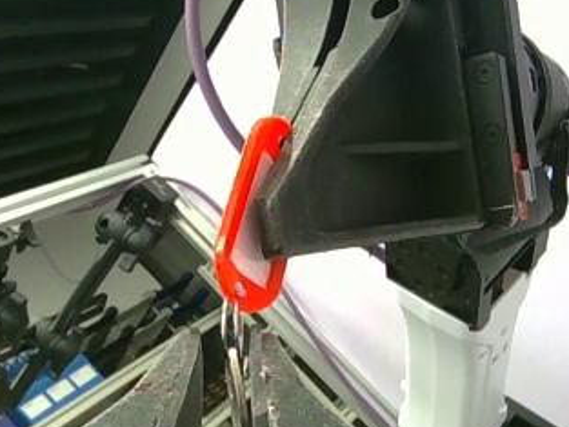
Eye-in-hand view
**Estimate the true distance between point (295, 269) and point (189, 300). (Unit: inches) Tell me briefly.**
Point (295, 269) and point (189, 300) are 86 in apart.

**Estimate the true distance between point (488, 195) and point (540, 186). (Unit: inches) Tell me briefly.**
Point (488, 195) and point (540, 186) are 4 in apart.

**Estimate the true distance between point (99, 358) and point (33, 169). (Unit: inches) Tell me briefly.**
Point (99, 358) and point (33, 169) are 42 in apart.

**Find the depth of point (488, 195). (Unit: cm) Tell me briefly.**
Point (488, 195) is at a depth of 21 cm.

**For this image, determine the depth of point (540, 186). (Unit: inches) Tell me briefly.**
The depth of point (540, 186) is 12 in.

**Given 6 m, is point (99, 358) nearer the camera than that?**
yes

